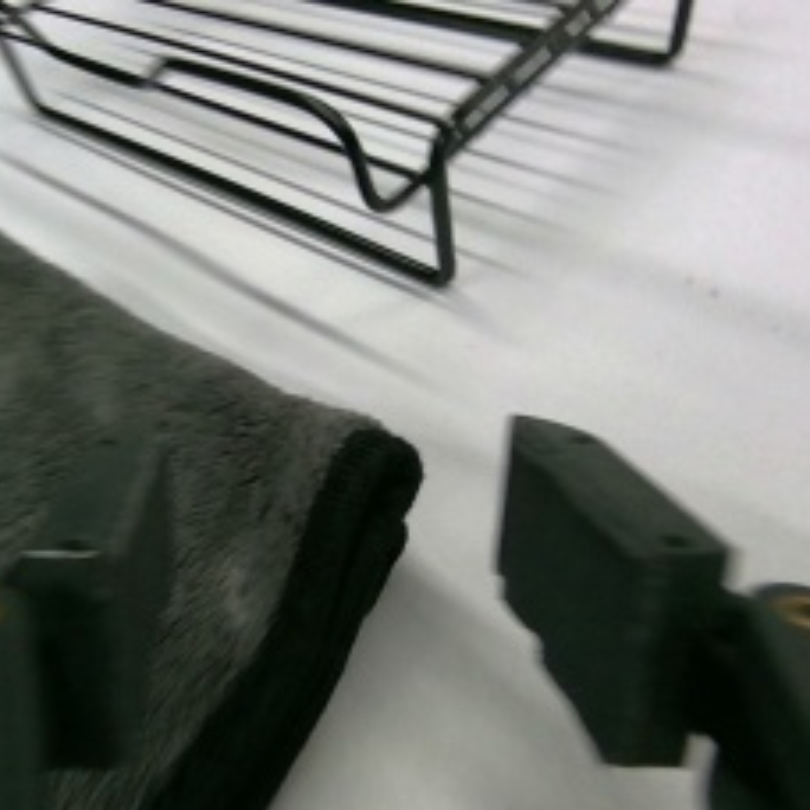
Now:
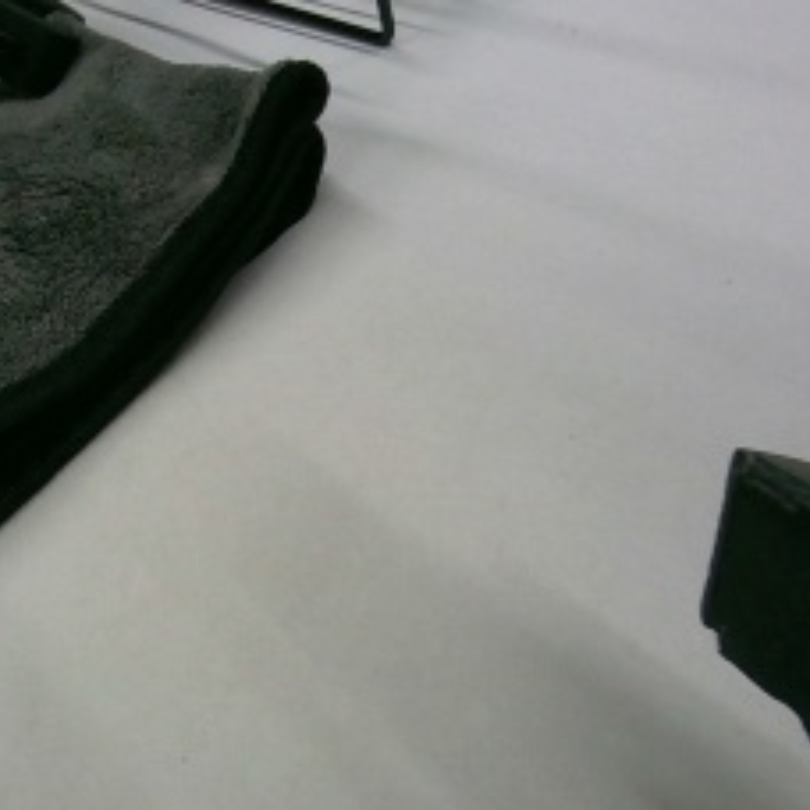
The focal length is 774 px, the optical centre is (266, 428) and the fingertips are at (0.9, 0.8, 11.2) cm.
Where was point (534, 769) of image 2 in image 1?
out of view
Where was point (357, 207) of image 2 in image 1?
[451, 605]
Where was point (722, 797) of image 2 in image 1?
out of view
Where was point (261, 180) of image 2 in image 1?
[331, 629]
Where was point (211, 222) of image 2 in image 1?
[264, 704]
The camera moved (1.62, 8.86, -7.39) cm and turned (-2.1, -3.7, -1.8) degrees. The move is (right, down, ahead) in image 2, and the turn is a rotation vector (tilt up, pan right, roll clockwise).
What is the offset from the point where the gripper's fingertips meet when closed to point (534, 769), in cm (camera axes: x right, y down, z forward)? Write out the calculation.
In image 1: out of view, so can't triangulate
Depth ≈ 11.9 cm
Right of the camera = (x − centre x) × depth / focal length = (534 − 266) × 11.9 / 774 = 4.1 cm
Down from the camera = (y − centre y) × depth / focal length = (769 − 428) × 11.9 / 774 = 5.2 cm
From the fingertips = (right, down, depth) − fingertips = (4.1, 5.2, 11.9) − (0.9, 0.8, 11.2) = (3.2, 4.4, 0.7) cm
Between the fingers? no
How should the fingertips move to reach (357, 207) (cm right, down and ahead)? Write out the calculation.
In image 1: (451, 605)
Lens distortion: small
Corrected for the turn = (451, 605) rotated by (2.1, 3.7, 1.8) degrees = (498, 585)
Shift in y = 585 − 207 = 378 px
Pixels from centre = 585 − 428 = 157 px
Depth = (focal length × move down − pixels from centre × move ahead) / shift = (774 × 8.86 − 157 × (-7.39)) / 378 = (6857.64 − (-1160.23)) / 378 = 8017.87 / 378 = 21.2 cm
Right of the camera = (x − centre x) × depth / focal length = (357 − 266) × 21.2 / 774 = 2.5 cm
Down from the camera = (y − centre y) × depth / focal length = (207 − 428) × 21.2 / 774 = -6.1 cm
From the fingertips = (right, down, depth) − fingertips = (2.5, -6.1, 21.2) − (0.9, 0.8, 11.2) = (1.6, -6.9, 10.0) cm
Between the fingers? no
